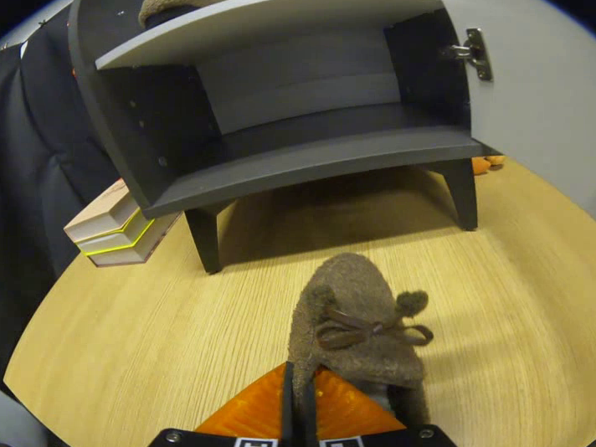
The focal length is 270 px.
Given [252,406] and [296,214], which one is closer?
[252,406]

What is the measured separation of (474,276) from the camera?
0.710ft

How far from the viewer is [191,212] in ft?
0.951

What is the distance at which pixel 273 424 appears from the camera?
7.1 centimetres

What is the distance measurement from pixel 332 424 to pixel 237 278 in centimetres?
25.4

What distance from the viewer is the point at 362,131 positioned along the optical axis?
0.932ft

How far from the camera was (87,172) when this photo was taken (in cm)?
68.7

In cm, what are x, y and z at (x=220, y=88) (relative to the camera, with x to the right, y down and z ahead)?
(-13.8, -28.9, 43.3)

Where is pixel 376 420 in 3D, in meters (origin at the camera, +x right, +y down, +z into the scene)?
(0.029, 0.080, 0.071)

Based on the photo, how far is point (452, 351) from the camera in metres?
0.161

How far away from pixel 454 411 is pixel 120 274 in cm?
50.0

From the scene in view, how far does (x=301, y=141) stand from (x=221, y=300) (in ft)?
0.719

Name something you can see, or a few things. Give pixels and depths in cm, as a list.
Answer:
- shoe cabinet (289, 156): 25.8 cm

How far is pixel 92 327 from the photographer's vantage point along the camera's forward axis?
0.292 m

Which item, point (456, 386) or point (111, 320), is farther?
point (111, 320)

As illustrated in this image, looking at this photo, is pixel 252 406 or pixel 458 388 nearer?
pixel 252 406

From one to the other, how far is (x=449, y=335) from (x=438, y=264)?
91 millimetres

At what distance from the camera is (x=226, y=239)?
388 mm
